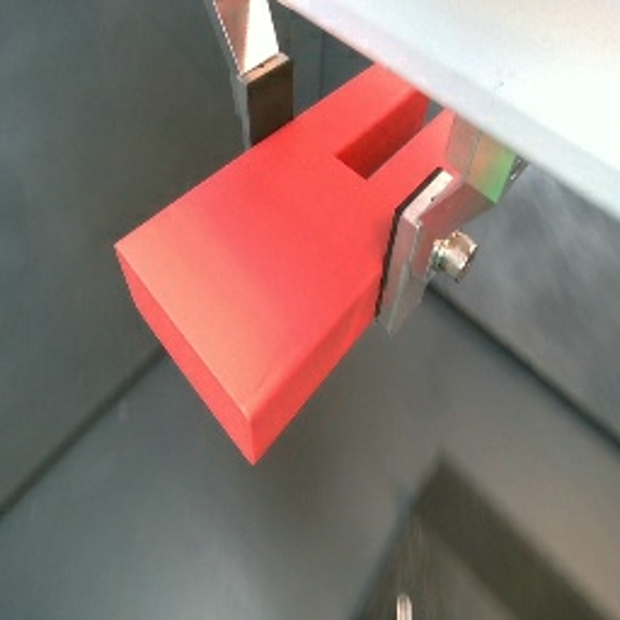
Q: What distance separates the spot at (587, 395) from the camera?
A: 0.308 m.
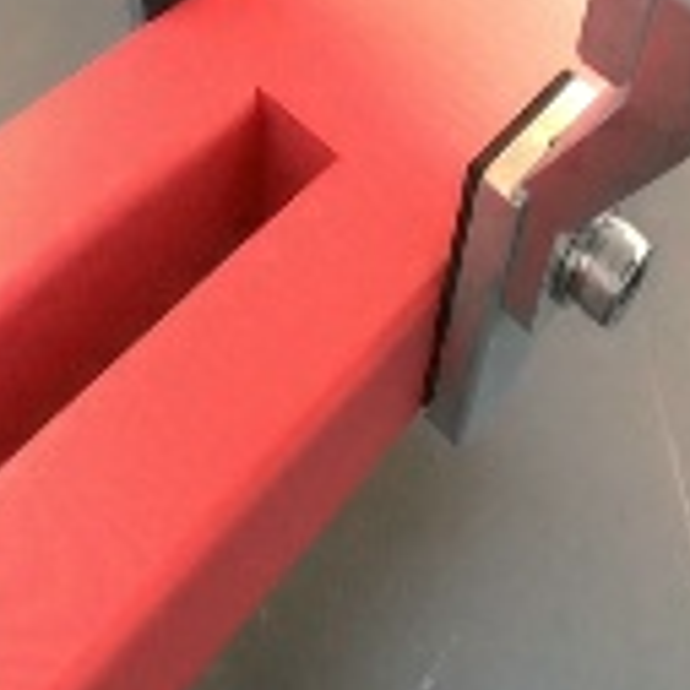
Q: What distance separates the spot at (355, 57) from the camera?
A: 0.153 m.
